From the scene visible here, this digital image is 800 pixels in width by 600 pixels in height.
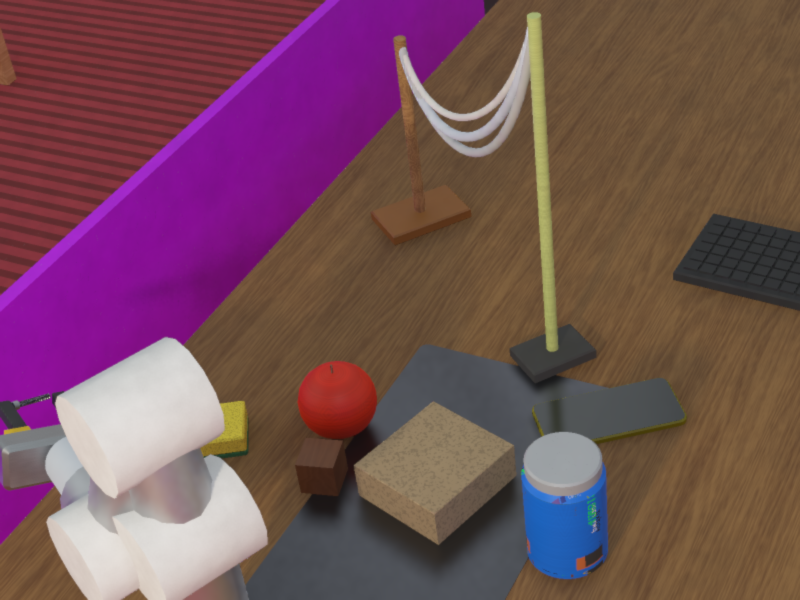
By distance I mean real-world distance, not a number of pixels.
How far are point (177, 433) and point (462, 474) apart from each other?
0.389 meters

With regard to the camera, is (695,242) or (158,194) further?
(158,194)

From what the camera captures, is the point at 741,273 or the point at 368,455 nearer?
the point at 368,455

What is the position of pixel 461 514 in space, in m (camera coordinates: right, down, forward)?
(0.060, 0.209, 1.361)

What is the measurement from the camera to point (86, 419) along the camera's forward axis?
1027 mm

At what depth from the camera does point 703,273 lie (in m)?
1.619

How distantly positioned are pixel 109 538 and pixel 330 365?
1.282 feet

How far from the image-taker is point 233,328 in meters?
1.658

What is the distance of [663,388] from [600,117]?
0.580 metres

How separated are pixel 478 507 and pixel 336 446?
15.8 cm

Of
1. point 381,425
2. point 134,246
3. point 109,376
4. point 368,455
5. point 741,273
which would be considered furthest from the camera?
point 134,246

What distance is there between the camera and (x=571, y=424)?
1452 mm

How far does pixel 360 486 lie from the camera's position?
1.403m

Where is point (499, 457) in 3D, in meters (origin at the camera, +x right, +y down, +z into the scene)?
(0.098, 0.155, 1.375)

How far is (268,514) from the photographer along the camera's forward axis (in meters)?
1.410

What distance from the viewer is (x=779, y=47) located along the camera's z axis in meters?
2.043

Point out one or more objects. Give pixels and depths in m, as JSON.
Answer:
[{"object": "block", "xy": [321, 466], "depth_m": 1.398}, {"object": "box", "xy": [435, 471], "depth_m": 1.369}]

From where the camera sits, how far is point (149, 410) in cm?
104.3
